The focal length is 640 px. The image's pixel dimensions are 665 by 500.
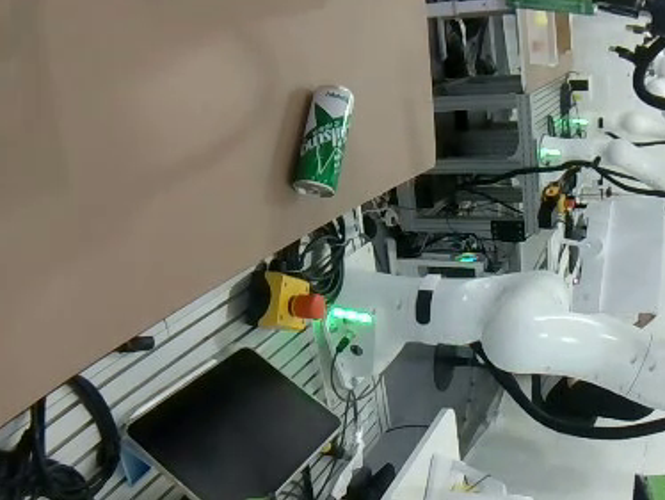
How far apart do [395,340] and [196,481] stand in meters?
0.49

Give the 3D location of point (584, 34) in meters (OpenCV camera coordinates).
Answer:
(1.628, -1.488, 3.932)

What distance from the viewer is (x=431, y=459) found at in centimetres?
129.0

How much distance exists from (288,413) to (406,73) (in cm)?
58.1

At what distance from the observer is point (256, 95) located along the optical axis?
2.313ft

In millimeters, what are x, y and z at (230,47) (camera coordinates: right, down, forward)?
(-112, -215, 658)

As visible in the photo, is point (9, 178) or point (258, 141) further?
point (258, 141)

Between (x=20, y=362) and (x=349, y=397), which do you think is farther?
(x=349, y=397)

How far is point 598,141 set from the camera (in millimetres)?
2915

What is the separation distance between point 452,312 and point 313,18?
0.50m

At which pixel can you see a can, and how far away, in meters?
[326,141], 0.762 meters

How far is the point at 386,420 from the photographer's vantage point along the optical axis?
1.36 metres

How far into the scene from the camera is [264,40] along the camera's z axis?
711 mm

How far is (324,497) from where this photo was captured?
1.10 m

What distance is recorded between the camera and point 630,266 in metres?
2.68

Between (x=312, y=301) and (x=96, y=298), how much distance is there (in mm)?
428

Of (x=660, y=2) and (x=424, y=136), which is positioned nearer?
(x=660, y=2)

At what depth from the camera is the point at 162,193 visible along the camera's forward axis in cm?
59.0
